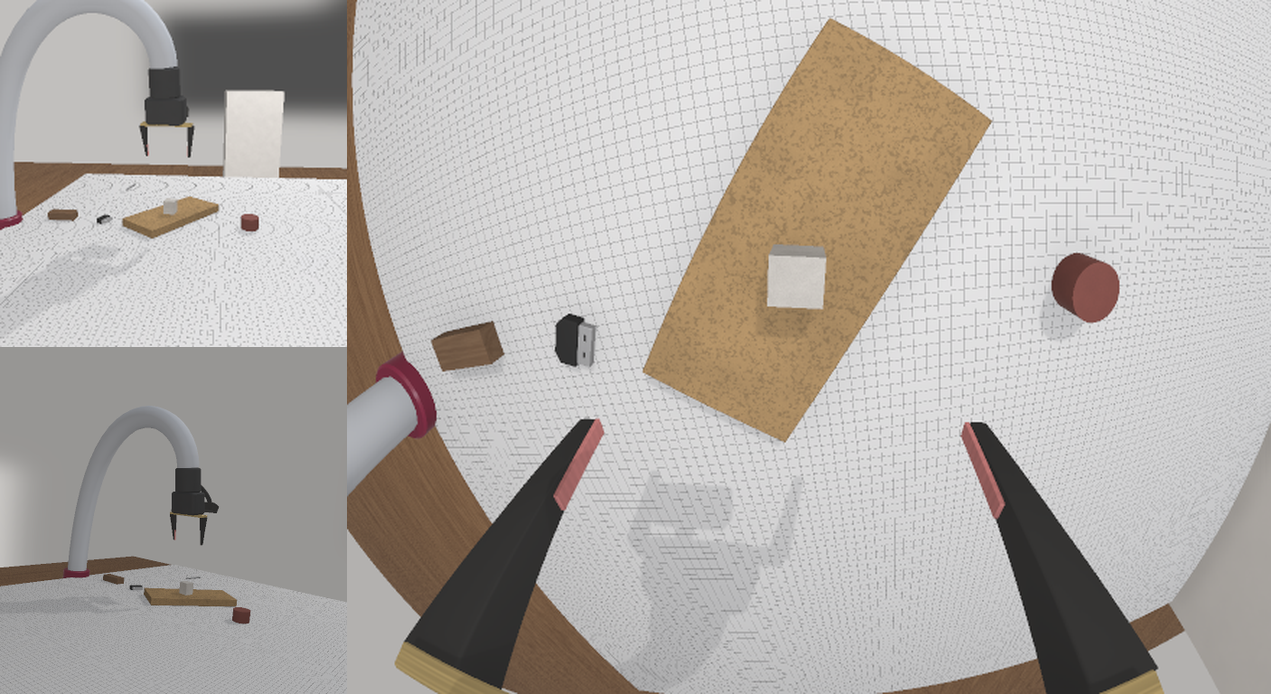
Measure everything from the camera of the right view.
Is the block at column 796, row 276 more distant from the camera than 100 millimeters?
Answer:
yes
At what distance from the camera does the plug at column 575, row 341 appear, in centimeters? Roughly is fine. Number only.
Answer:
27
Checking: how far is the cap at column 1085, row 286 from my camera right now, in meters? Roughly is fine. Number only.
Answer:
0.24
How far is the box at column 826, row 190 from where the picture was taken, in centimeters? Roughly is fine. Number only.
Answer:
23
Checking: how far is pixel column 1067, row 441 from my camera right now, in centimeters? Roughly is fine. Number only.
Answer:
33
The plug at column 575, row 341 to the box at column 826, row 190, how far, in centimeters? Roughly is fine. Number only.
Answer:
20
